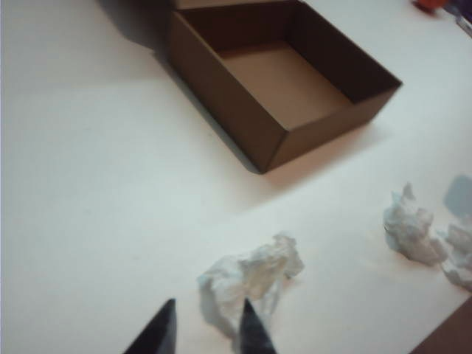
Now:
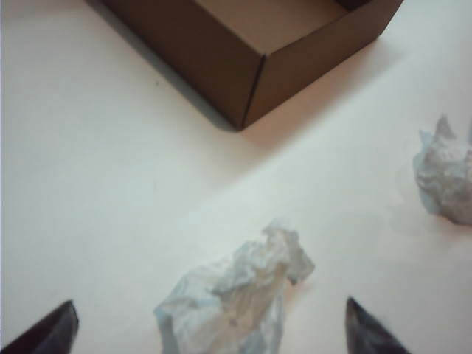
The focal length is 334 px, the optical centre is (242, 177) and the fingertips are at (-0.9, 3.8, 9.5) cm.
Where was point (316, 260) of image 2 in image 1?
[305, 263]
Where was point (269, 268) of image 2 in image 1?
[275, 257]
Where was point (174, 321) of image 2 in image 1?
[213, 282]
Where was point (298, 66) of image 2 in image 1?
[308, 137]
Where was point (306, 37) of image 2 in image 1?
[316, 122]
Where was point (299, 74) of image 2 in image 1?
[308, 141]
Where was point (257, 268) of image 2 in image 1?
[268, 255]
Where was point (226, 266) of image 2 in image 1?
[246, 257]
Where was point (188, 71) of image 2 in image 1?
[232, 130]
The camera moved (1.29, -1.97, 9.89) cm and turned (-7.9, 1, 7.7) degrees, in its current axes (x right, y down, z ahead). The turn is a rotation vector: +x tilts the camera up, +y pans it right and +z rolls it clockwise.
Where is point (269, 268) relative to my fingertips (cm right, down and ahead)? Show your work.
Match in image 1: (275, 257)
Lens distortion: small
With the camera's turn undone = (275, 257) rotated by (7.9, -1, -7.7) degrees = (276, 205)
Shift in y = 205 − 268 = -63 px
Pixels from centre = 205 − 177 = 28 px
Depth = (focal length × move down − pixels from centre × move ahead) ÷ shift = (334 × (-1.97) − 28 × 9.89) ÷ (-63) = (-657.98 − 276.92) ÷ (-63) = -934.9 ÷ (-63) = 14.8 cm
Right of the camera = (x − centre x) × depth ÷ focal length = (269 − 242) × 14.8 ÷ 334 = 1.2 cm
Down from the camera = (y − centre y) × depth ÷ focal length = (268 − 177) × 14.8 ÷ 334 = 4.0 cm
From the fingertips = (right, down, depth) − fingertips = (1.2, 4.0, 14.8) − (-0.9, 3.8, 9.5) = (2.1, 0.2, 5.3) cm
Is that point where the fingertips would close? no
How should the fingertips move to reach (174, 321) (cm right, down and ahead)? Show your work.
Match in image 1: (213, 282)
Lens distortion: small
With the camera's turn undone = (213, 282) rotated by (7.9, -1, -7.7) degrees = (219, 237)
Shift in y = 237 − 321 = -84 px
Pixels from centre = 237 − 177 = 60 px
Depth = (focal length × move down − pixels from centre × move ahead) ÷ shift = (334 × (-1.97) − 60 × 9.89) ÷ (-84) = (-657.98 − 593.4) ÷ (-84) = -1251.38 ÷ (-84) = 14.9 cm
Right of the camera = (x − centre x) × depth ÷ focal length = (174 − 242) × 14.9 ÷ 334 = -3.0 cm
Down from the camera = (y − centre y) × depth ÷ focal length = (321 − 177) × 14.9 ÷ 334 = 6.4 cm
From the fingertips = (right, down, depth) − fingertips = (-3.0, 6.4, 14.9) − (-0.9, 3.8, 9.5) = (-2.1, 2.6, 5.4) cm
Is that point where the fingertips would close? no
